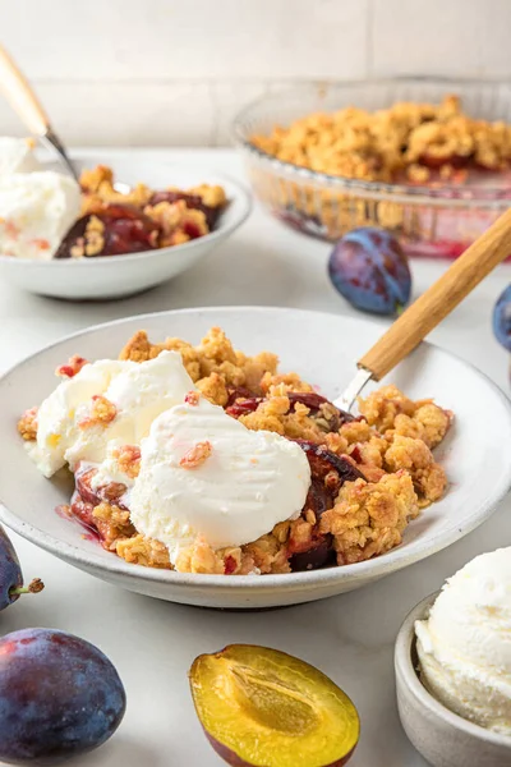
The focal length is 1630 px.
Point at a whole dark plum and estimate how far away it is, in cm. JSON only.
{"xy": [371, 271], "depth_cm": 81.3}
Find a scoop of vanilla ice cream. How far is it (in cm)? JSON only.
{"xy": [216, 483], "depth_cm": 55.9}
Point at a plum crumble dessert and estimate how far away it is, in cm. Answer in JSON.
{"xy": [233, 458], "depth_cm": 56.7}
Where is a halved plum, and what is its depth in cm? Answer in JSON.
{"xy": [272, 710], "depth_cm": 50.9}
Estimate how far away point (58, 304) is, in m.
0.85
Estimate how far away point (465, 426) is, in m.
0.64
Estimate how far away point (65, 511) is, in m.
0.60
